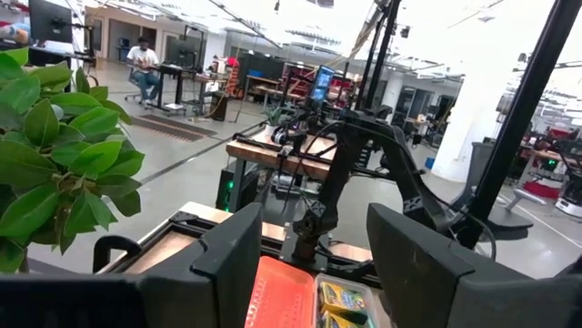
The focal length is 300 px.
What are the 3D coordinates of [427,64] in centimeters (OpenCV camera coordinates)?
(230.8, -174.6, 499.8)

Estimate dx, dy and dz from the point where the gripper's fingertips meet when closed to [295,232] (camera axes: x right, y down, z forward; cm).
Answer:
(-0.4, 15.5, 66.8)

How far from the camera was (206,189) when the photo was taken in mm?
3157

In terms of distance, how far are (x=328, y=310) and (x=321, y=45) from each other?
515.2cm

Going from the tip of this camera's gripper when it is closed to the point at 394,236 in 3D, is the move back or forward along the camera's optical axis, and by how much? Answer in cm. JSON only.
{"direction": "back", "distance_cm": 2.7}

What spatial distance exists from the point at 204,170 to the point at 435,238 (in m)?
3.727

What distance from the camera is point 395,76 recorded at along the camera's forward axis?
207.58 inches

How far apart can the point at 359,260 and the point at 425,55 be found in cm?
509.8

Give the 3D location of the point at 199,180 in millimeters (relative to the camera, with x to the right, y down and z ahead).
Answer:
(-1054, 162, 3327)

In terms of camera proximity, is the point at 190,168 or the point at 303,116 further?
the point at 190,168

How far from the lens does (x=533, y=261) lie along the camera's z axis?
10.004ft

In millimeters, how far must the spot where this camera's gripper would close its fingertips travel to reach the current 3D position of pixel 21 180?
200

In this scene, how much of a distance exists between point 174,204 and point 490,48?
16.489 ft

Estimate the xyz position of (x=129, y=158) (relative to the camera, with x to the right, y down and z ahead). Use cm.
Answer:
(-14.8, -0.8, 26.5)

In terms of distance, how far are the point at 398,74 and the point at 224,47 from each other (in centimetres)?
324.8

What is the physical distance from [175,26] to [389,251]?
20.860 feet

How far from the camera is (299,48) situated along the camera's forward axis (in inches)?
209.14

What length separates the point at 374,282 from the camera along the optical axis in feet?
2.468

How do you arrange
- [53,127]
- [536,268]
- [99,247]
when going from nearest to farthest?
[53,127], [99,247], [536,268]

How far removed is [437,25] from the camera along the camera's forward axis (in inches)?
187.19

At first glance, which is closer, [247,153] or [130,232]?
[247,153]

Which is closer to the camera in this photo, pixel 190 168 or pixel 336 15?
pixel 190 168

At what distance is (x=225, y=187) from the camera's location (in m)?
2.320

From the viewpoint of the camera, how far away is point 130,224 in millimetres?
2268

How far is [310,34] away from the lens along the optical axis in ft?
16.860

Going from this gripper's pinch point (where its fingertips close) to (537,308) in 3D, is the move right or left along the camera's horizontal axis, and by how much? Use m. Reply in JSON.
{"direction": "right", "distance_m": 0.025}

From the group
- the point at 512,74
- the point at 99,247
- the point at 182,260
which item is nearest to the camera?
the point at 182,260
